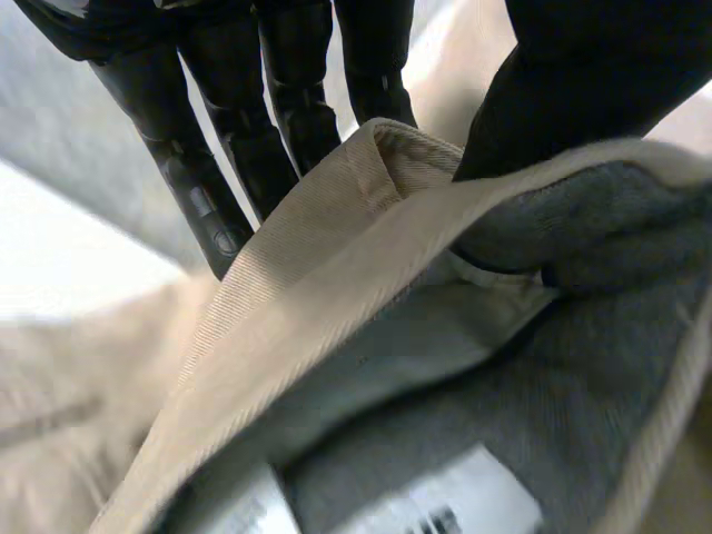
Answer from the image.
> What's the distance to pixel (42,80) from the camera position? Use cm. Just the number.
44.0
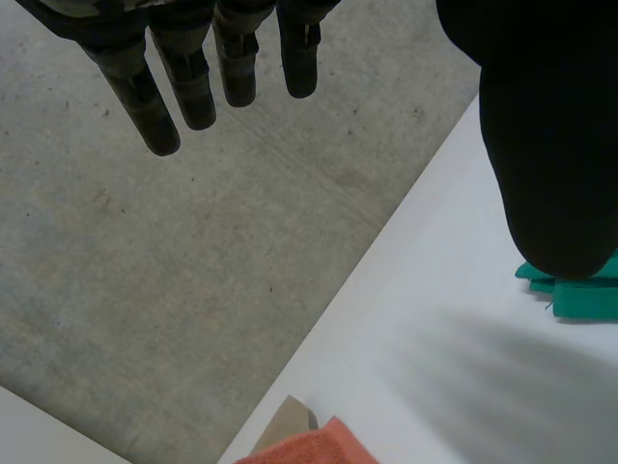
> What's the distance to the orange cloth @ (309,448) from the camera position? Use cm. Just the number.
33.6
